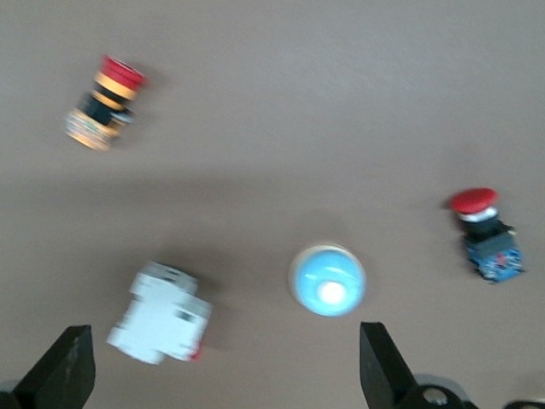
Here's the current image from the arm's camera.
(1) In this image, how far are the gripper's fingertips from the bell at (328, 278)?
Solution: 235 millimetres
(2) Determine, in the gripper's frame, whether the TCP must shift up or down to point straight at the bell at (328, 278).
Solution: down
